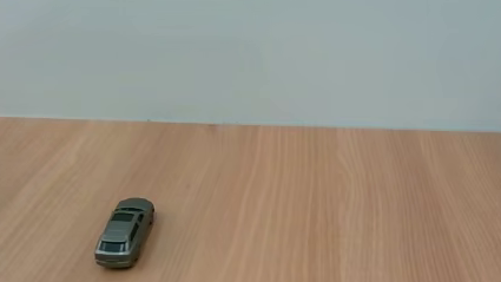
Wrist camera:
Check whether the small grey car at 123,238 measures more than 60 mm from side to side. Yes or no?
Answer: no
